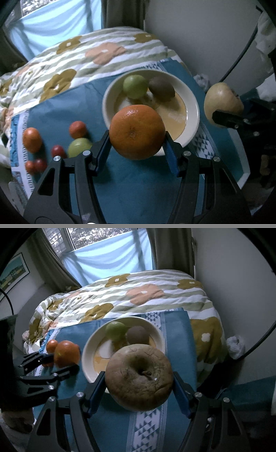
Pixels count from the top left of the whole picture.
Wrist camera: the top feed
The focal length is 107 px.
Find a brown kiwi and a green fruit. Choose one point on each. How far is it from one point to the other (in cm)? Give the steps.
Brown kiwi: pixel (161, 89), depth: about 22.1 cm
Green fruit: pixel (135, 87), depth: about 20.9 cm
Gap in the image plane: about 5.6 cm
Depth gap = 22.1 - 20.9 = 1.2 cm
Straight-line distance = sqrt(gap in the image plane^2 + depth gap^2) = sqrt(5.6^2 + 1.2^2) = 5.7 cm
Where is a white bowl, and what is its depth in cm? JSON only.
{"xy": [194, 103], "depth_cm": 21.4}
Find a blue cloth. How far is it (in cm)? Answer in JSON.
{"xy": [134, 185], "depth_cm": 14.9}
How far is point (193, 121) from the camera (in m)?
0.20
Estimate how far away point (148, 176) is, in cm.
16.0
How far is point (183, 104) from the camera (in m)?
0.24
